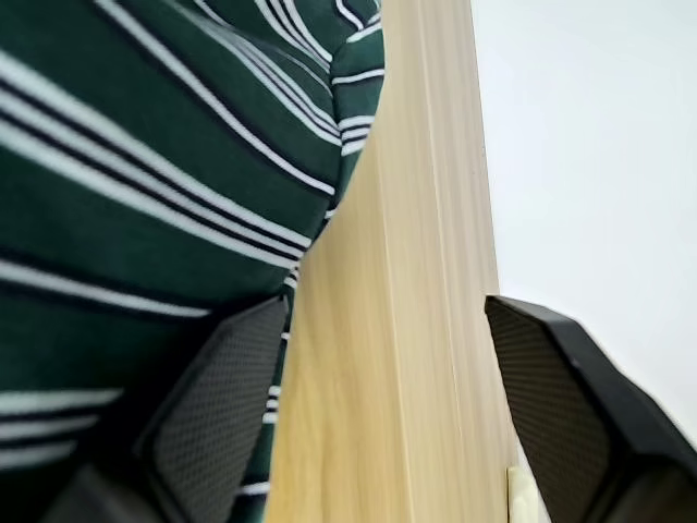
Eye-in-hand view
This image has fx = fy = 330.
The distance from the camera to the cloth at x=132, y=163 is 75 millimeters.
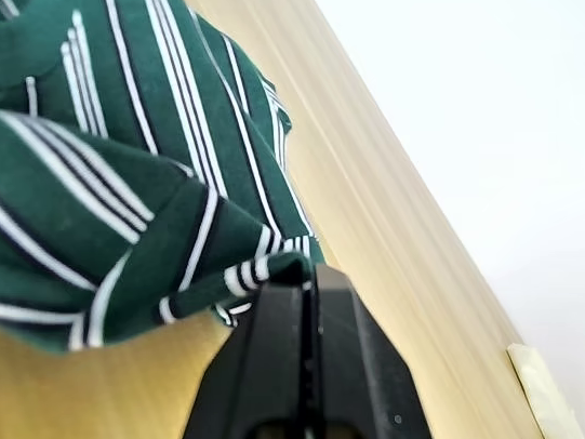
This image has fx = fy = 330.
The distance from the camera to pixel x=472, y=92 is 616 millimeters.
